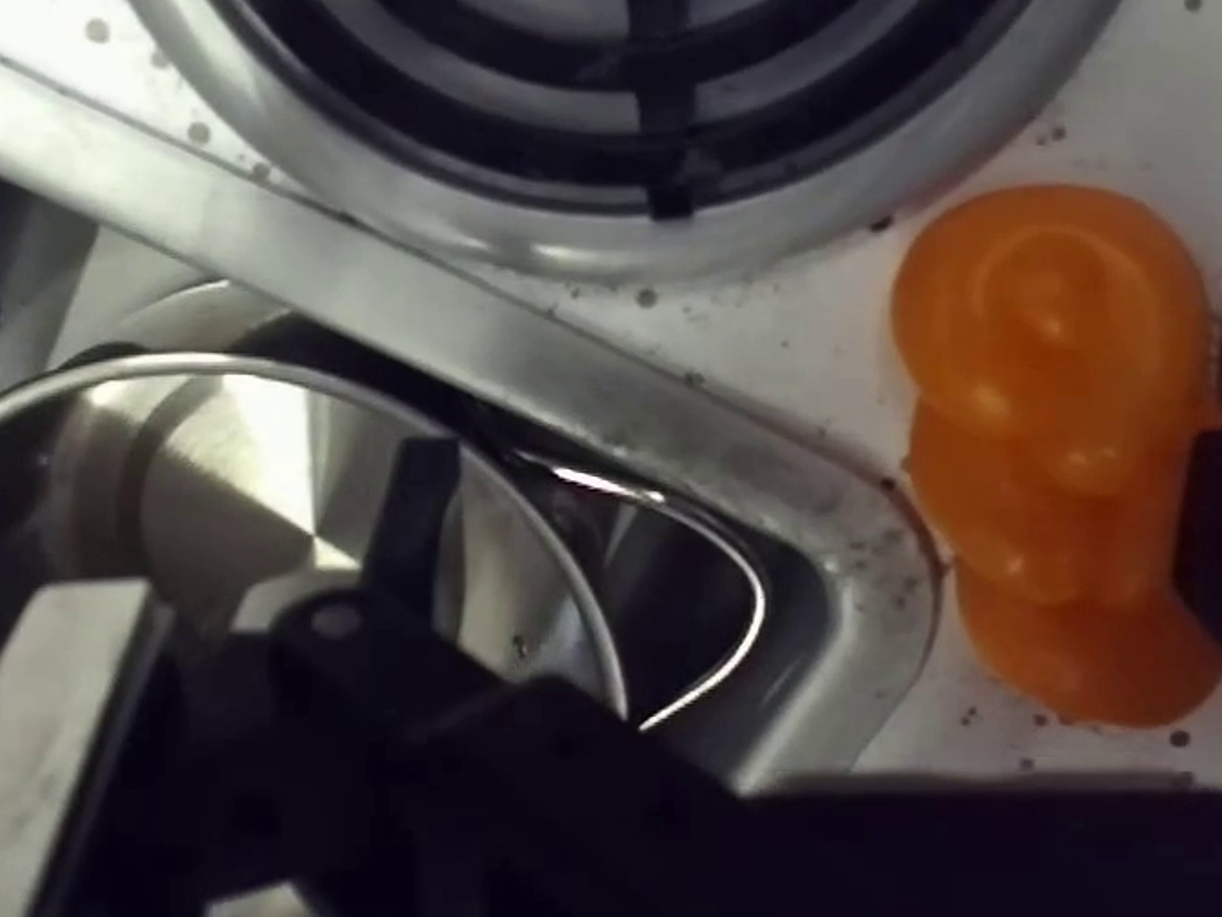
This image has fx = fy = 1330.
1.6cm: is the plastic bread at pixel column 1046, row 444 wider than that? Yes
